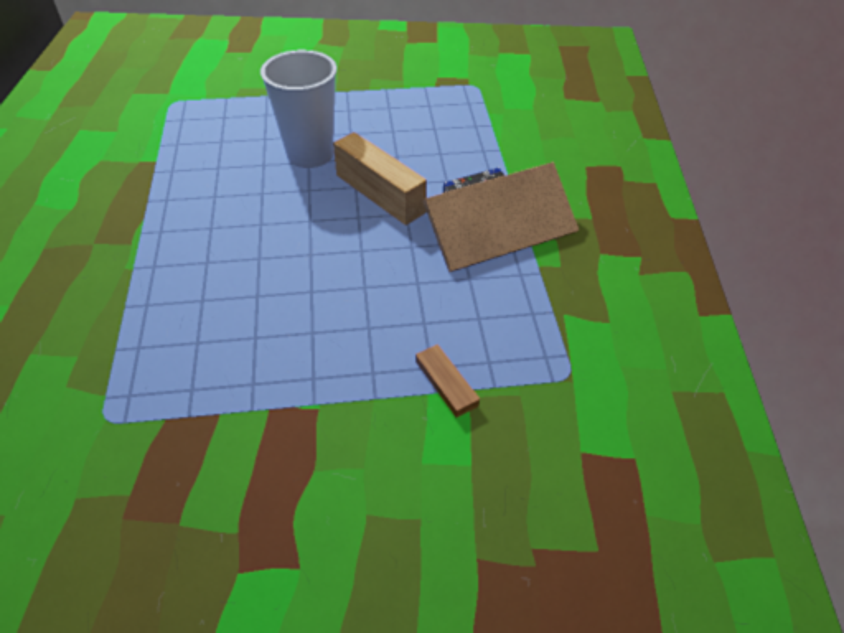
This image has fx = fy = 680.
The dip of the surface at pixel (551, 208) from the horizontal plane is 34 degrees.
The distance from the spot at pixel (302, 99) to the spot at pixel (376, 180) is 109 millimeters.
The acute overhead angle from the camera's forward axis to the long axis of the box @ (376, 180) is 44 degrees.
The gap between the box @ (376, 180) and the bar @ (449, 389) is 165 millimeters.
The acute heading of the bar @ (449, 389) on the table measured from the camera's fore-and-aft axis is 31 degrees.
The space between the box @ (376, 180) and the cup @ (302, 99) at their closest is 21 millimeters.
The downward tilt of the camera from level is 49 degrees.
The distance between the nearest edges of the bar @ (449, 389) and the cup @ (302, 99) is 288 millimeters.
